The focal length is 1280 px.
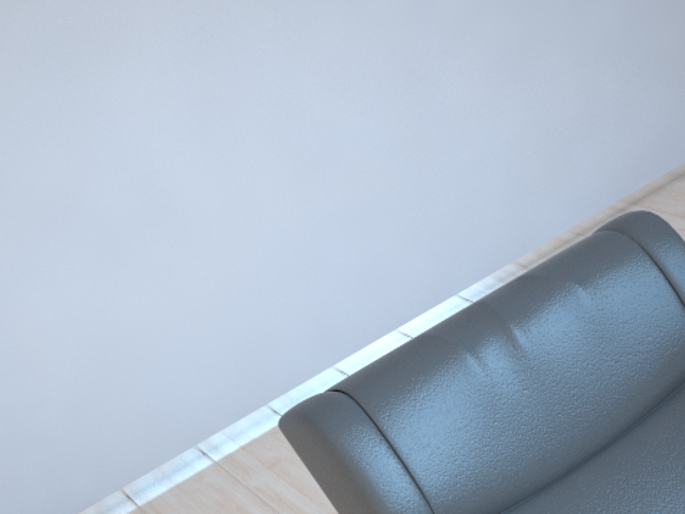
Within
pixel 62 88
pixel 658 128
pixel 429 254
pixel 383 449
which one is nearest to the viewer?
pixel 383 449

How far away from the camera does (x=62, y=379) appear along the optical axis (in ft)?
11.6

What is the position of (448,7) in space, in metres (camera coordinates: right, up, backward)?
(0.32, 0.76, -3.90)

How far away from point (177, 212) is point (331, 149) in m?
0.51

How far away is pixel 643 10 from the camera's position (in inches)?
169

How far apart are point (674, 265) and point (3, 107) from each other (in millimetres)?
1894

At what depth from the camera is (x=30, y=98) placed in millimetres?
3334

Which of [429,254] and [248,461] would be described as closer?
[248,461]

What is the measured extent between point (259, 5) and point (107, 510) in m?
1.49

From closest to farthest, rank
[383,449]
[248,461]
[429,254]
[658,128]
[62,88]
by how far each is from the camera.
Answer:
[383,449], [62,88], [248,461], [429,254], [658,128]

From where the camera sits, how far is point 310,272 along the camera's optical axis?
3856mm

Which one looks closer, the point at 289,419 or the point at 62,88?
the point at 289,419

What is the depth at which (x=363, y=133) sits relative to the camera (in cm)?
384

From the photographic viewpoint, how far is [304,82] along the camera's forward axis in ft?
12.2

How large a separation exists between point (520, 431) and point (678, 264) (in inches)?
16.1

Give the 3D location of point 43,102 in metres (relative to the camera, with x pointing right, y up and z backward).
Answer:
(-0.76, 0.39, -3.35)

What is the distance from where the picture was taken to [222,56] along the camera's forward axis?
3.57 metres

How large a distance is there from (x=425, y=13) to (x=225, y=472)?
1.48 m

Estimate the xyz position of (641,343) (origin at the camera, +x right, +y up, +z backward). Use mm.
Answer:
(487, -141, -2047)

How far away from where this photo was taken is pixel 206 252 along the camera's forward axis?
367 centimetres

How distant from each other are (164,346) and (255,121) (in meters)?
0.69

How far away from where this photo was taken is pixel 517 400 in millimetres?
1964

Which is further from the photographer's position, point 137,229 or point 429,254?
point 429,254
